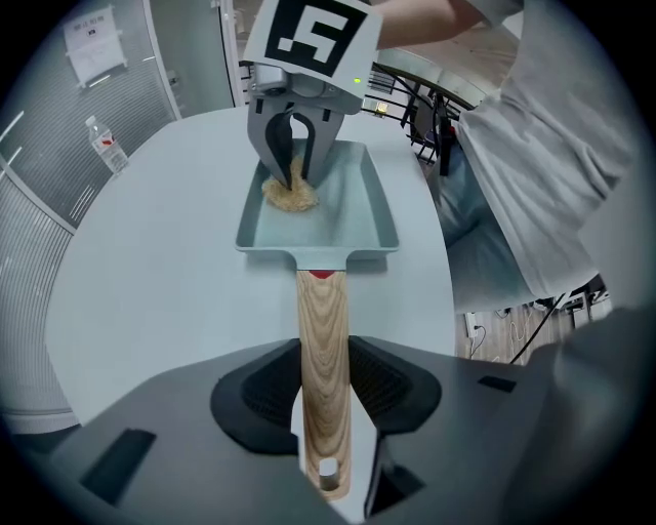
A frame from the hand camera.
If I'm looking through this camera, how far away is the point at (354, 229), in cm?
approximately 18.4 cm

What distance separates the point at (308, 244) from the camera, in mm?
approximately 170 mm

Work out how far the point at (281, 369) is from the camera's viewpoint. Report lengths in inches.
approximately 2.8 in

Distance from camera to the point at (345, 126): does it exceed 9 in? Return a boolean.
true

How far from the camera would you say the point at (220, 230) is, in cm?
approximately 17.1 cm

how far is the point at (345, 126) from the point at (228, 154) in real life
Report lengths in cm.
approximately 27.1 cm

